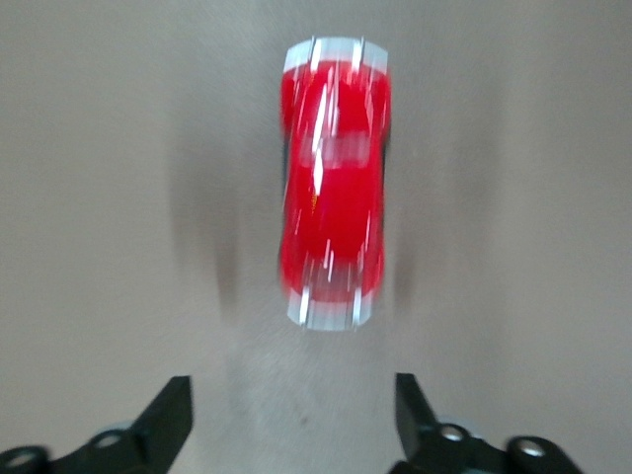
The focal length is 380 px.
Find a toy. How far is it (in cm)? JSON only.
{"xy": [337, 83], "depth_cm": 13.3}
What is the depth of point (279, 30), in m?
0.165
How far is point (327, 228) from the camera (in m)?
0.135
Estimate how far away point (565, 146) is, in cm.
17.3
